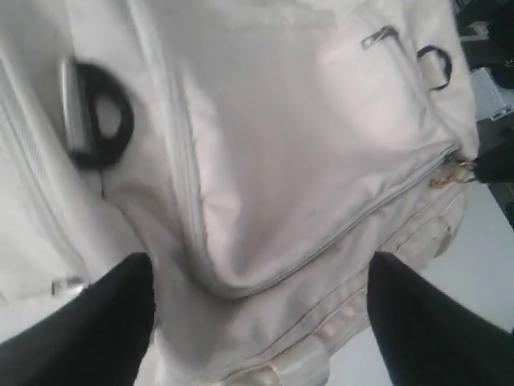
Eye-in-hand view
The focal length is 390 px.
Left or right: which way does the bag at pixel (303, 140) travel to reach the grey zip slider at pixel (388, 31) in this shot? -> right
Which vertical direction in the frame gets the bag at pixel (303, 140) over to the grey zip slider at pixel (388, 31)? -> up
